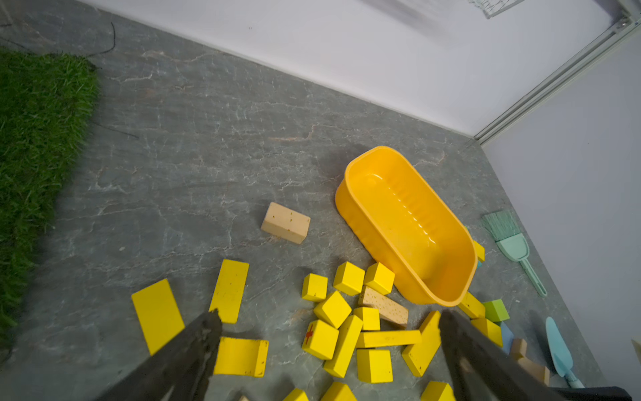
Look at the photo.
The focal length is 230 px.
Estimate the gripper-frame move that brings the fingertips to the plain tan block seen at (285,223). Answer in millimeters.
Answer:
Left: 50 millimeters, down: 77 millimeters, forward: 192 millimeters.
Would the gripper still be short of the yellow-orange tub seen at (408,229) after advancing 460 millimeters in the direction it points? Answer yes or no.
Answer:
No.
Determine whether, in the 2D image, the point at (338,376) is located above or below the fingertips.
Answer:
Below.
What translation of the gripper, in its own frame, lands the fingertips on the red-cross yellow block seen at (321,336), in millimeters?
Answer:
Left: 2 millimeters, down: 157 millimeters, forward: 98 millimeters.
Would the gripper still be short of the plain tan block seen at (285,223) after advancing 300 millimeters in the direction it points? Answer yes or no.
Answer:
No.
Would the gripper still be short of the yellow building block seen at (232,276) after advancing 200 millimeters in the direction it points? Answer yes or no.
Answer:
No.
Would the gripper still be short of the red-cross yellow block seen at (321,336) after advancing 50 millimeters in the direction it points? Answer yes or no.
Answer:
Yes.
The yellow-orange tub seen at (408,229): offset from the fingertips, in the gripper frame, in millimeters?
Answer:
Right: 160 millimeters, down: 153 millimeters, forward: 291 millimeters.
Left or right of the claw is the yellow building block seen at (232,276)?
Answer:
Left.
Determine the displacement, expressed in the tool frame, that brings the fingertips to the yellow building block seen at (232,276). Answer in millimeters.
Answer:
Left: 104 millimeters, down: 105 millimeters, forward: 131 millimeters.
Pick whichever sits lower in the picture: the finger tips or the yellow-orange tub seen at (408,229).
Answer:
The finger tips.
